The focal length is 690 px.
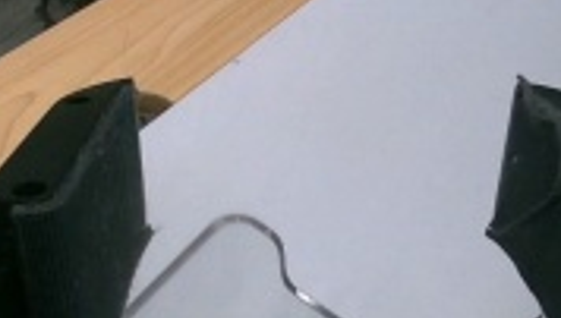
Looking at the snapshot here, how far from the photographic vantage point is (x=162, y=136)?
30.5cm

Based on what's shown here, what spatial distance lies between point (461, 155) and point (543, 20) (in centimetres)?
12.8

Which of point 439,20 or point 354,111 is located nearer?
point 354,111

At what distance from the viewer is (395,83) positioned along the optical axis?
34.7cm

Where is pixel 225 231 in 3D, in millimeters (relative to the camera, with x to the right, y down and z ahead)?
(-12, 16, 152)

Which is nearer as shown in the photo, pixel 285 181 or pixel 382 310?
pixel 382 310

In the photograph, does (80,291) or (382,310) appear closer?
(80,291)

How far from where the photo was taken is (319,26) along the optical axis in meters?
0.37

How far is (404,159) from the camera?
313 mm

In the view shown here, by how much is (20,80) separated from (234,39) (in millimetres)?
115

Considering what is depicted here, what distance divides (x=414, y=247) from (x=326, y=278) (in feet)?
0.14

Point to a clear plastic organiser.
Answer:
(241, 278)

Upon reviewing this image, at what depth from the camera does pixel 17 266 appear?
8.0 centimetres

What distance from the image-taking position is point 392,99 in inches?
13.33

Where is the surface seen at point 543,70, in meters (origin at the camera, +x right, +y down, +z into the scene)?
(0.140, -0.047, 0.367)

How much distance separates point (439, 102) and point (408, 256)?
97 mm

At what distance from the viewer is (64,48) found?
0.36 m

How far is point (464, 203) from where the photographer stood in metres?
0.30
